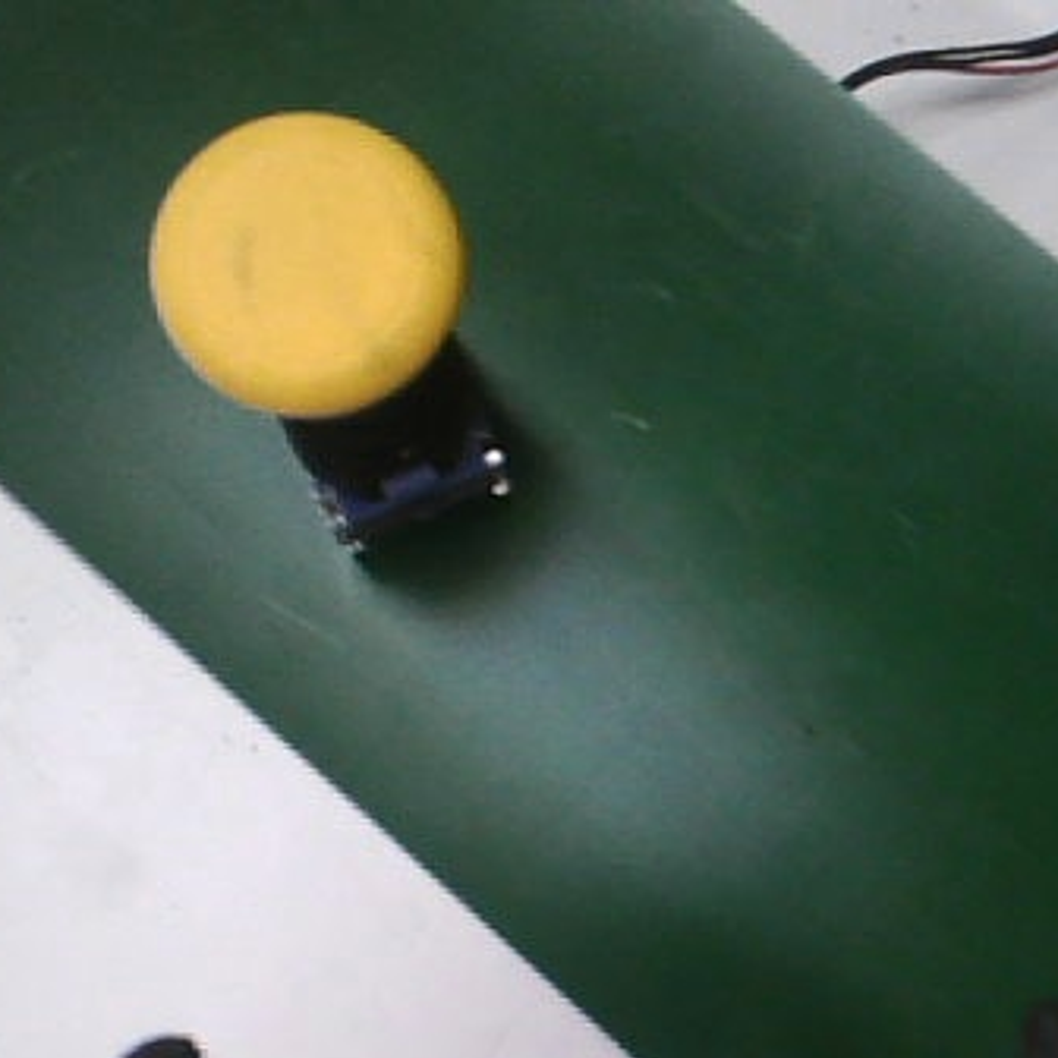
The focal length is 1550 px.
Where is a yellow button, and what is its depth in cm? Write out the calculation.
Pixel: (307, 250)
Opposite edges: (152, 266), (464, 266)
Size in the image = 464 − 152 = 312 px
Physical size ≈ 3.6 cm
Distance from the camera = focal length × physical size ÷ size in the image = 1550 × 3.6 ÷ 312 = 17.9 cm
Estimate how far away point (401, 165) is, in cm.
17.8
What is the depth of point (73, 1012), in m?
0.320
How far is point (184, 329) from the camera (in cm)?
18.0
